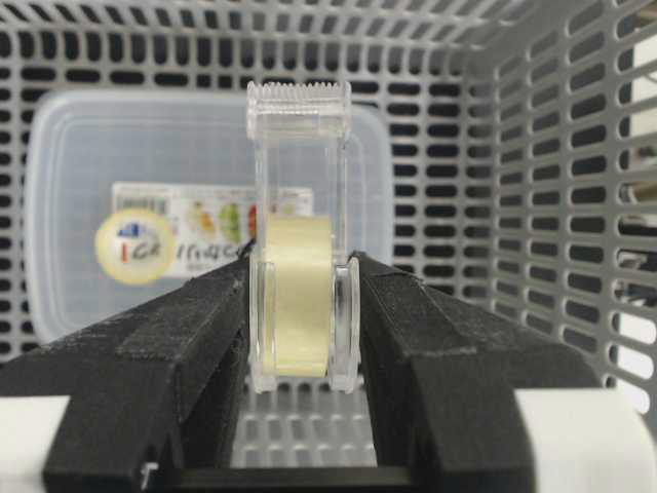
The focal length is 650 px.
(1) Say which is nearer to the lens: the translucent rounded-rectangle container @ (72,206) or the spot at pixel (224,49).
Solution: The translucent rounded-rectangle container @ (72,206).
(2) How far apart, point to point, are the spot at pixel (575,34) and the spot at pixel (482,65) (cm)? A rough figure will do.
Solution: 10 centimetres.
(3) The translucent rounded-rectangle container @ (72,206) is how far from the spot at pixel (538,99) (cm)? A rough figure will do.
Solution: 29 centimetres.
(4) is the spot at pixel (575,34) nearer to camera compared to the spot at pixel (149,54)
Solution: Yes.
